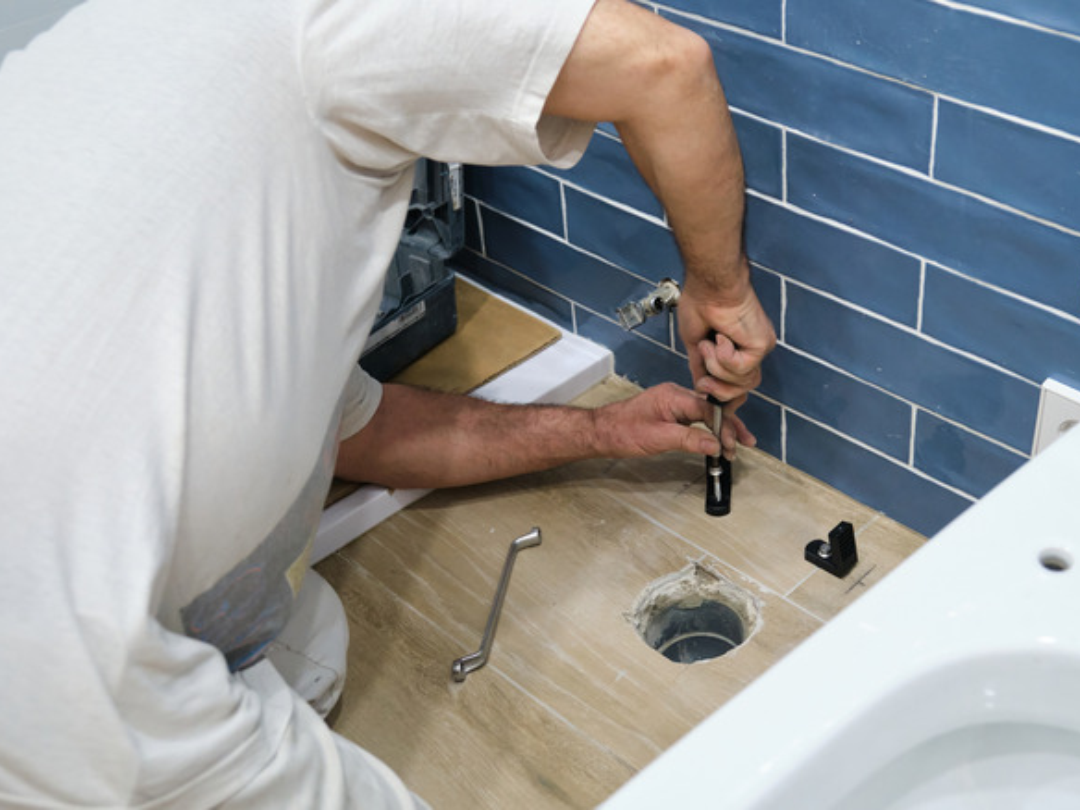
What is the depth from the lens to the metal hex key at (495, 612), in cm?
128.8
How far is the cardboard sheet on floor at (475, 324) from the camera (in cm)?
164.3
